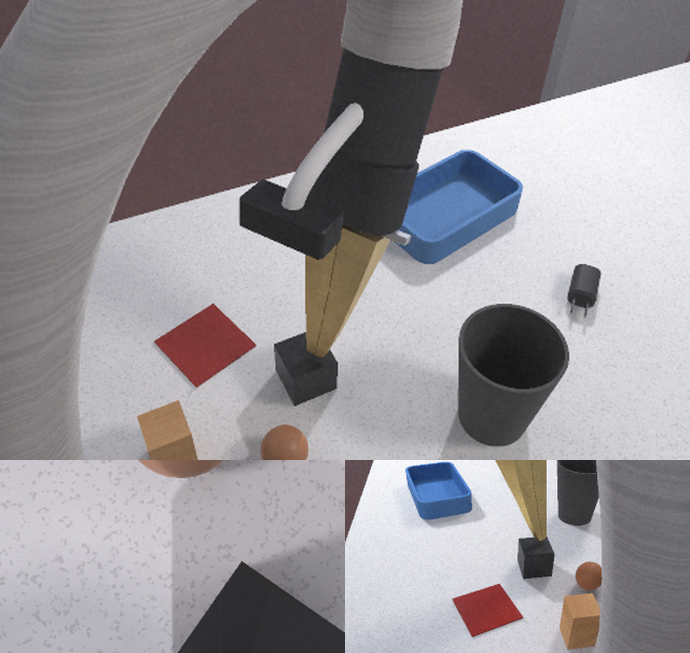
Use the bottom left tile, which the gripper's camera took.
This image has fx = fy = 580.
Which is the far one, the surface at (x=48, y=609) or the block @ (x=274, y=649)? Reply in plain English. The farther one is the surface at (x=48, y=609).
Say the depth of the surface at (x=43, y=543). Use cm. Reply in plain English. It's 19.9 cm away.
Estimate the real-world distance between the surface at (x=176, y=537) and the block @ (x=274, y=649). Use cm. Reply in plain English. Approximately 6.0 cm.
